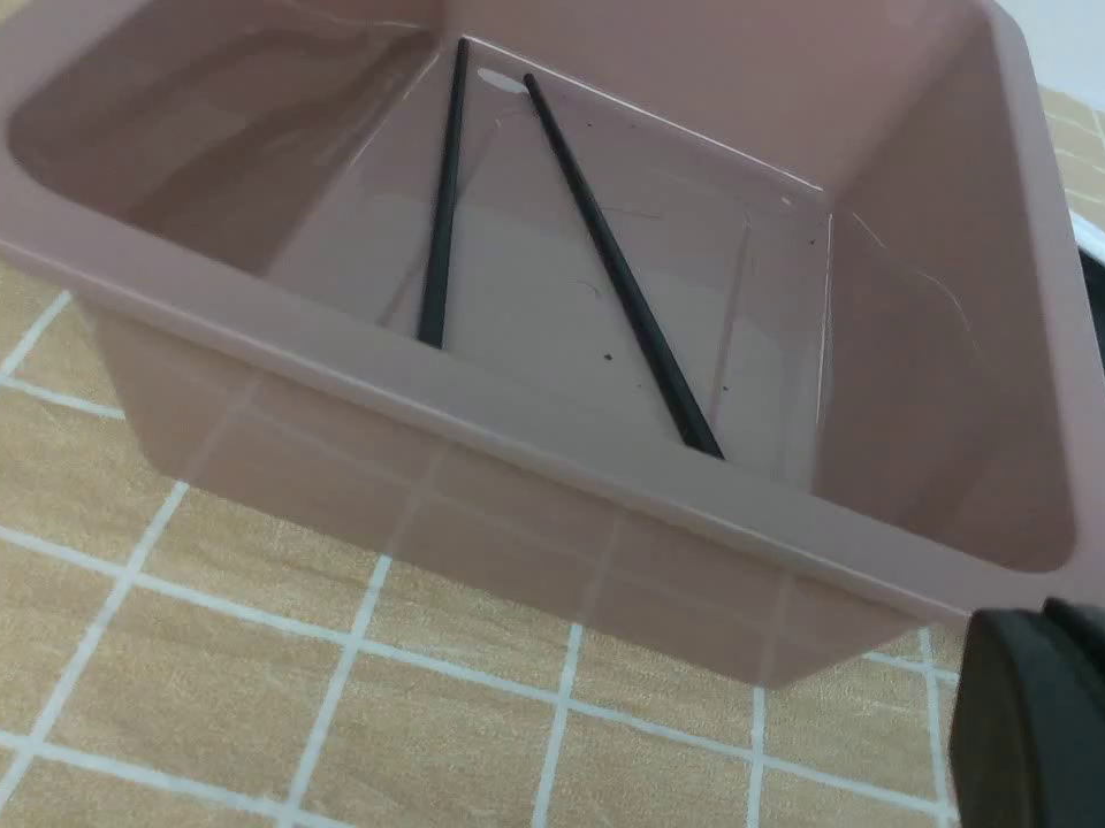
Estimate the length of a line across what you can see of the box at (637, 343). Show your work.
Physical size ≈ 21.7 cm
Edge pixels: (99, 343), (1096, 343)
Apparent size = 1096 − 99 = 997 px
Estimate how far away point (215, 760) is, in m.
0.206
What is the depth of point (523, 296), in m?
0.329
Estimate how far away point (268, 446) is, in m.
0.215
